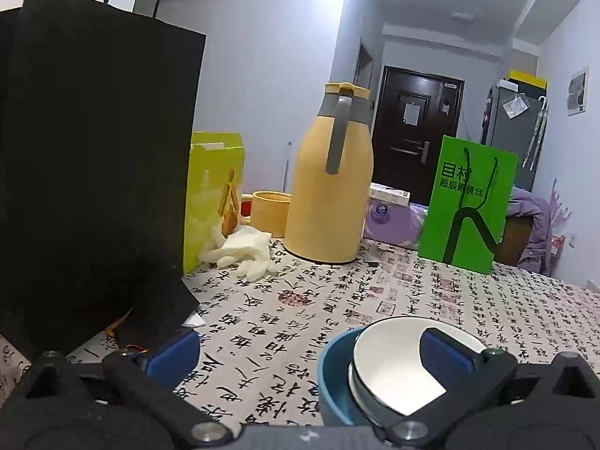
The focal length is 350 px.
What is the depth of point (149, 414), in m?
0.07
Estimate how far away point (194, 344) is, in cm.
12.7
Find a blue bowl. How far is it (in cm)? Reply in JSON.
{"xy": [336, 365], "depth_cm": 25.1}
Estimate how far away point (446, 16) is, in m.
3.32
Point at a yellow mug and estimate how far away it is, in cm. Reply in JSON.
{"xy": [269, 206], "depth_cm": 69.2}
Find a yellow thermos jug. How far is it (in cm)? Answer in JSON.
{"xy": [334, 171], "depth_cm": 54.9}
